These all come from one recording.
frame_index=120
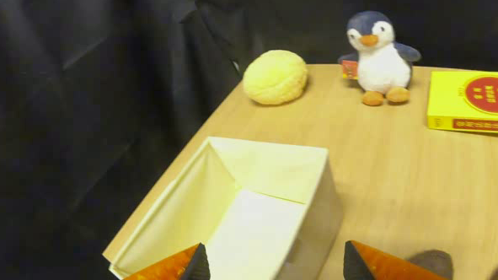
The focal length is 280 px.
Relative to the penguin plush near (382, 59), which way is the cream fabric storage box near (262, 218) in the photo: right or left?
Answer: Left.
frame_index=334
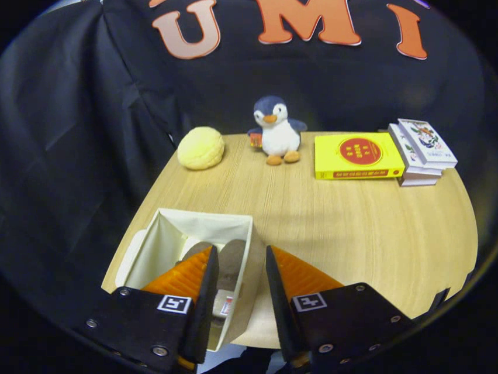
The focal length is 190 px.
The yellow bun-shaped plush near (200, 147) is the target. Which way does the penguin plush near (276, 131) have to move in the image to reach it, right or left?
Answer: Left.
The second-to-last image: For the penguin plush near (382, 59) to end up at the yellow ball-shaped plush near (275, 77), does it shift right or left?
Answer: Left.
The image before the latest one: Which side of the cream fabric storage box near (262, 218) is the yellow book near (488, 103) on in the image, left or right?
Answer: Right.
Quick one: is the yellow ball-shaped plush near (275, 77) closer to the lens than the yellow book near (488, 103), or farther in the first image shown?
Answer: Farther.
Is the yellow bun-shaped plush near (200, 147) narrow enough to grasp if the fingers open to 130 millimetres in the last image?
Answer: No.
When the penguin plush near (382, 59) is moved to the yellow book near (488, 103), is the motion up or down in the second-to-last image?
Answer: Down.
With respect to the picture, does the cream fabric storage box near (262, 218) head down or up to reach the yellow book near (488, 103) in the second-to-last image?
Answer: Up.
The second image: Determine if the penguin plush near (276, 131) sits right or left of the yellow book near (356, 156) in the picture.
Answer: Left.
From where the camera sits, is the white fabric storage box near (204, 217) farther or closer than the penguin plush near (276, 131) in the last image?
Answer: Closer.
